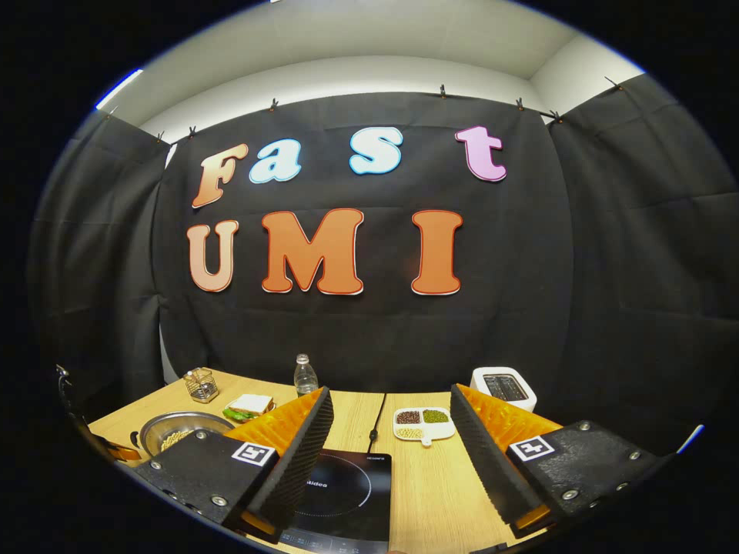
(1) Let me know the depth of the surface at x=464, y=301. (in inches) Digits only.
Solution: 29.8
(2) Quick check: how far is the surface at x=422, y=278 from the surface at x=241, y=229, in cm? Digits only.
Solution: 68.7
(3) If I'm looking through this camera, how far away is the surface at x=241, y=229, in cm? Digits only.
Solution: 82.5
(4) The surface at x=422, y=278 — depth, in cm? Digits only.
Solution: 77.0
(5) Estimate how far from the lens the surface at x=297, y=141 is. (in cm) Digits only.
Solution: 80.4
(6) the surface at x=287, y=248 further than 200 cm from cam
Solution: No
